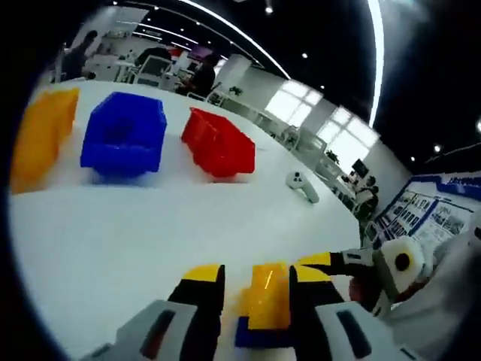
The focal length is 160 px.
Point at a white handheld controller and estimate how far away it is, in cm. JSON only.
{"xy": [303, 186], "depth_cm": 49.1}
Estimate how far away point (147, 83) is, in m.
1.516
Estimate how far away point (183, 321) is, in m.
0.045
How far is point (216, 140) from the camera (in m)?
0.254
